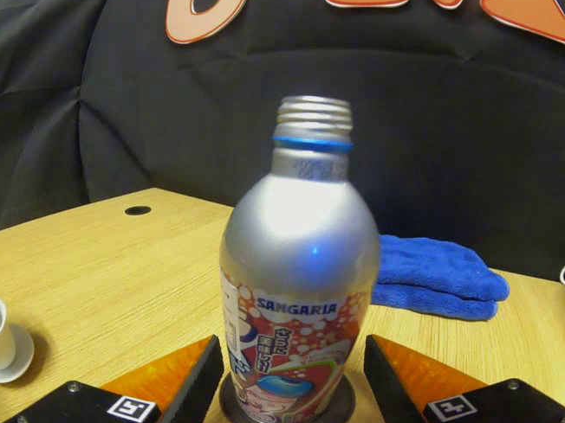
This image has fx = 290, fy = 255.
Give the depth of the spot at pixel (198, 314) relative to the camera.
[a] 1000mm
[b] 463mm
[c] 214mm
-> [c] 214mm
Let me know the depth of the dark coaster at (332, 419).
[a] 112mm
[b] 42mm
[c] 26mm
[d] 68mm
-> [a] 112mm
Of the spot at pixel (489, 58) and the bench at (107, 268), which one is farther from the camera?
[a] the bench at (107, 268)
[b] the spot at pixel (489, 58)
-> [a] the bench at (107, 268)
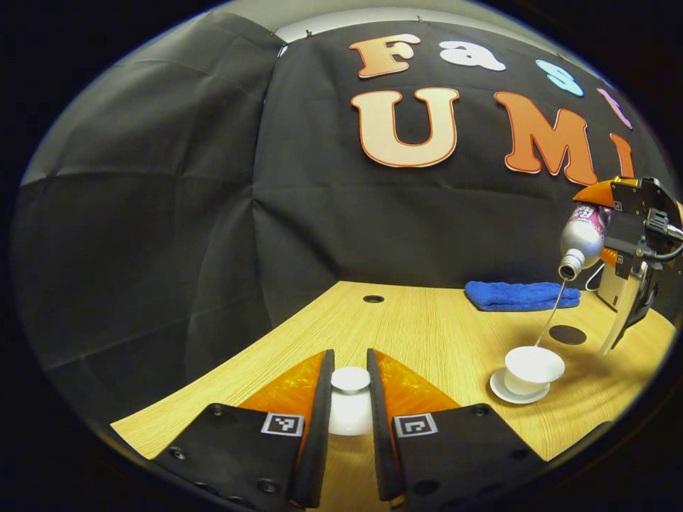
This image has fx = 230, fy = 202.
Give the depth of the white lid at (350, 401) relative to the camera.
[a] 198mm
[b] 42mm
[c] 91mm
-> [c] 91mm
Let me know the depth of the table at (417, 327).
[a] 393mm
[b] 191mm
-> [a] 393mm
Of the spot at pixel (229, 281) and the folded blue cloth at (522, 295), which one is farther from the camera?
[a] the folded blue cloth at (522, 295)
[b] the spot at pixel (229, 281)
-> [b] the spot at pixel (229, 281)
